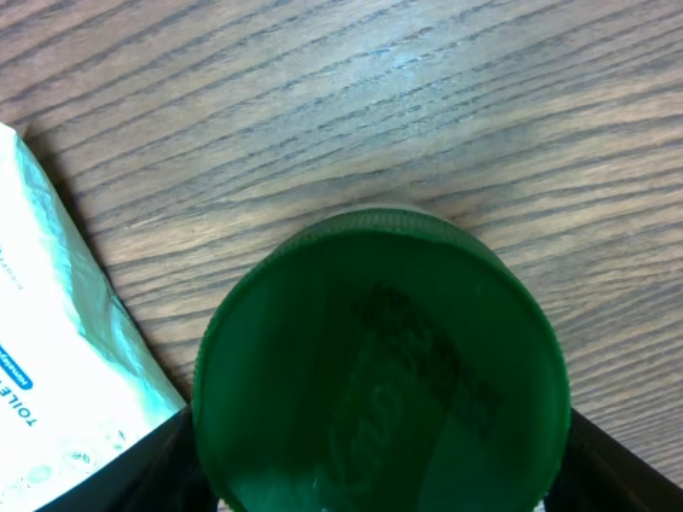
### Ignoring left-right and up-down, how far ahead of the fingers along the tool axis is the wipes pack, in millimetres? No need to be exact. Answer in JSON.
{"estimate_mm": 42}

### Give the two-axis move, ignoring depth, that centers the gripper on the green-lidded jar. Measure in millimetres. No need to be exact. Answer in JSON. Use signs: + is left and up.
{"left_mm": 1, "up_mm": 20}

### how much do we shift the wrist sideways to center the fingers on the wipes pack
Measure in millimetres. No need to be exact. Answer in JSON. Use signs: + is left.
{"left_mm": 106}

